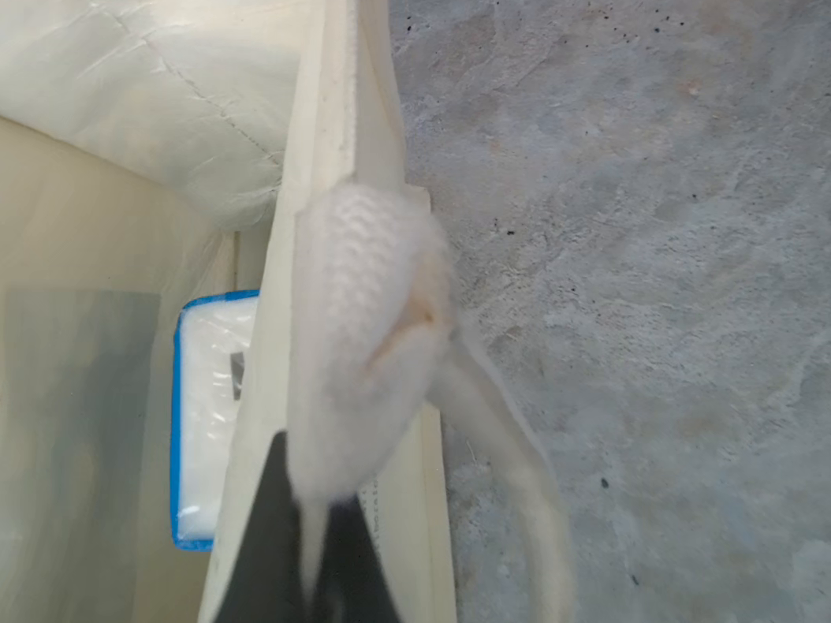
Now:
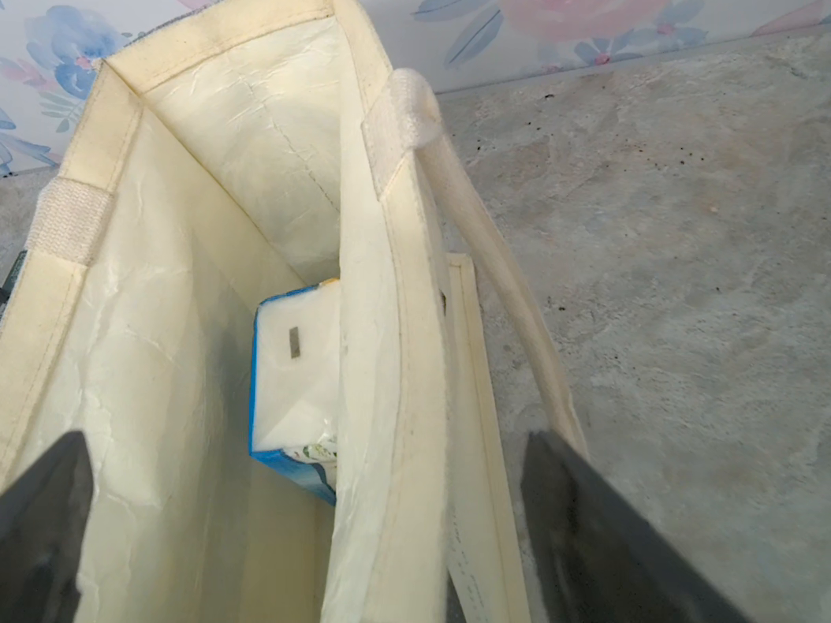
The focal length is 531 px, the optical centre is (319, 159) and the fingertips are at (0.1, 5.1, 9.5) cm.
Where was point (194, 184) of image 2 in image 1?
[10, 197]
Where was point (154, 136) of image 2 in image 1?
out of view
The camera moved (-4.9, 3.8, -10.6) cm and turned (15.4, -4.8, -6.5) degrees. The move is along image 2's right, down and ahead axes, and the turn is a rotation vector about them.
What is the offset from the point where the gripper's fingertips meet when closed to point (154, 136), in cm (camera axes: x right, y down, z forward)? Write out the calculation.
In image 1: out of view, so can't triangulate
Depth ≈ 32.8 cm
Right of the camera = (x - centre x) * depth / focal length = (154 - 319) * 32.8 / 531 = -10.2 cm
Down from the camera = (y - centre y) * depth / focal length = (136 - 159) * 32.8 / 531 = -1.4 cm
From the fingertips = (right, down, depth) - fingertips = (-10.2, -1.4, 32.8) - (0.1, 5.1, 9.5) = (-10.3, -6.5, 23.3) cm
Is that point where the fingertips would close? no
